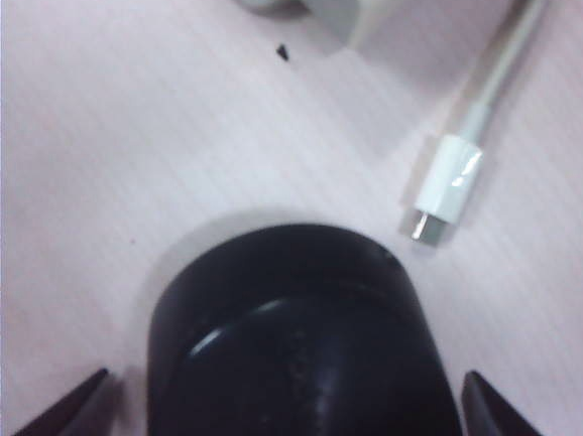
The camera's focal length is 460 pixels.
Lining the jaws up with the black mouse located at 293,330 requires a translation of 0.3 centimeters to the right and 2.1 centimeters up.
